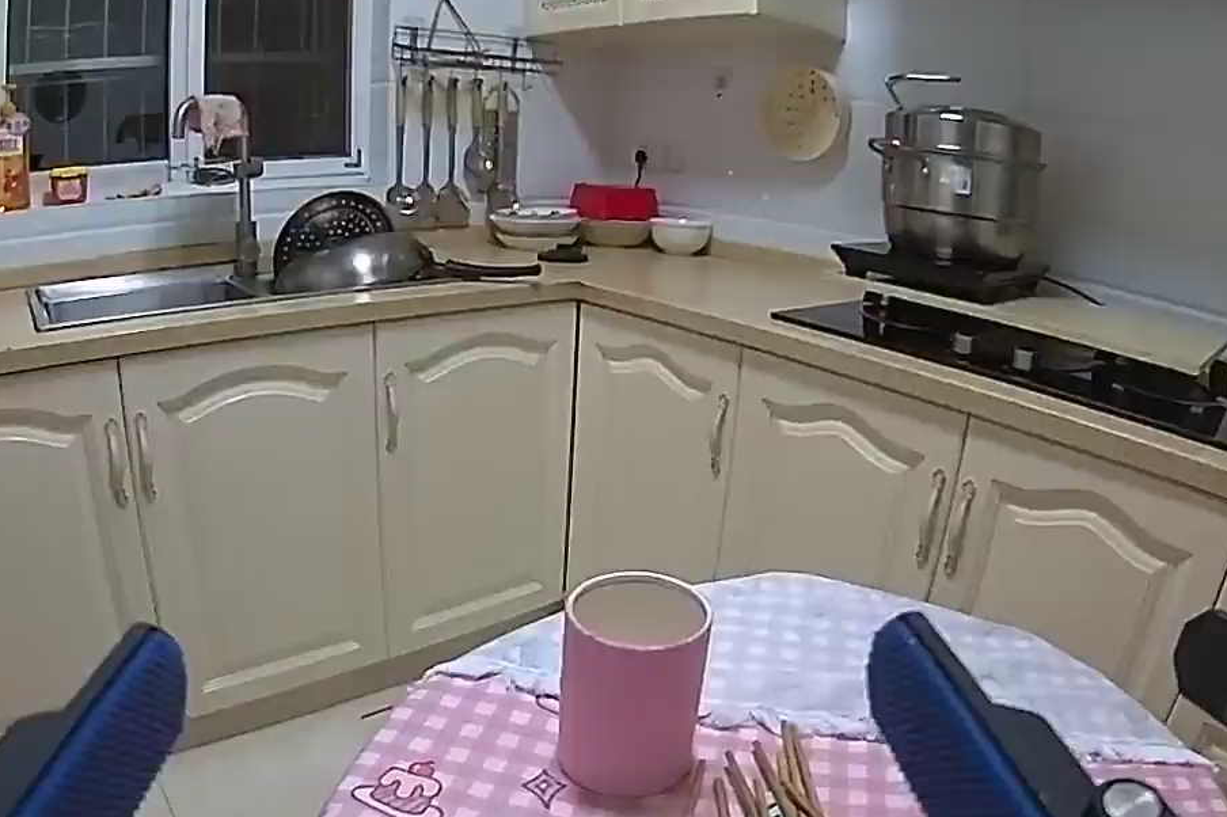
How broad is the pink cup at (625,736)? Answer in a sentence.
I'd put it at 7.7 cm.
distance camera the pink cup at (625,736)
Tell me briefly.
42.5 cm or so.
